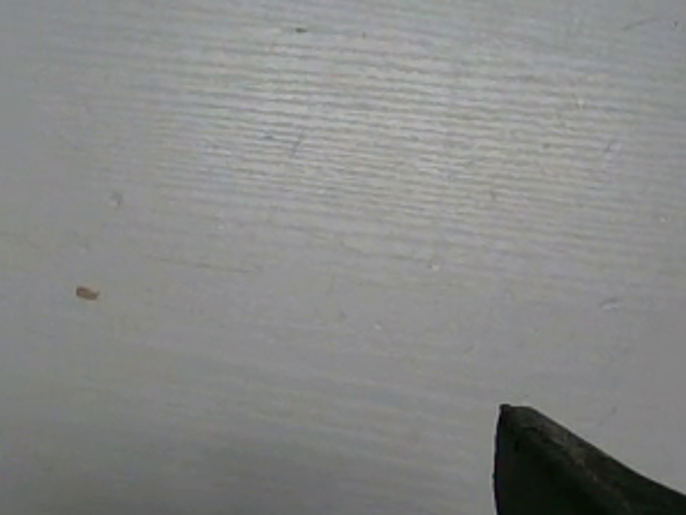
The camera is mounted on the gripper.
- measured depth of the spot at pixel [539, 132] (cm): 28
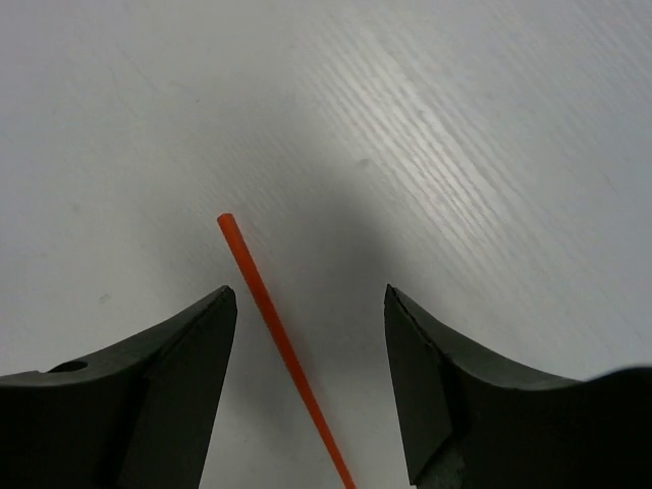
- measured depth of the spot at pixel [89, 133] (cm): 20
